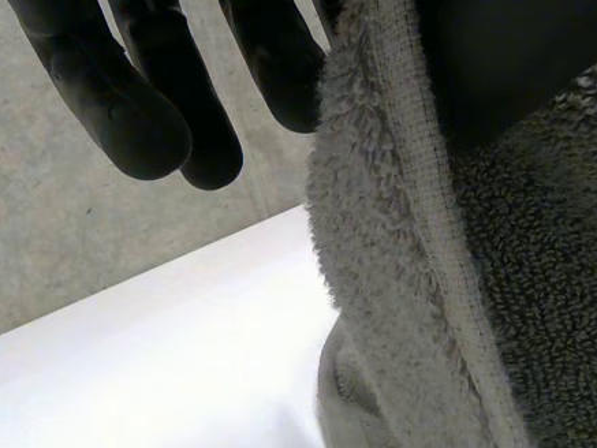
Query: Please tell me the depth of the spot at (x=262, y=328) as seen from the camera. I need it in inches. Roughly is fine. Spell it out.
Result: Seventeen inches
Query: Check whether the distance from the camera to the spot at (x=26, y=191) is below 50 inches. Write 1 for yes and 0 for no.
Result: 1
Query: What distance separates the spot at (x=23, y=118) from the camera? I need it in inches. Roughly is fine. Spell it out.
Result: Twenty-four inches
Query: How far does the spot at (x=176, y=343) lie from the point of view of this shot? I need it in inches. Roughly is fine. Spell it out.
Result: Eighteen inches
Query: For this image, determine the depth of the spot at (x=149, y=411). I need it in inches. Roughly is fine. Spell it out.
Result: Fifteen inches
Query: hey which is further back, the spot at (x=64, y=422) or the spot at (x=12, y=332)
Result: The spot at (x=12, y=332)
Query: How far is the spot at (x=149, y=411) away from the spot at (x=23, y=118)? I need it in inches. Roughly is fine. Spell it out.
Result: Sixteen inches
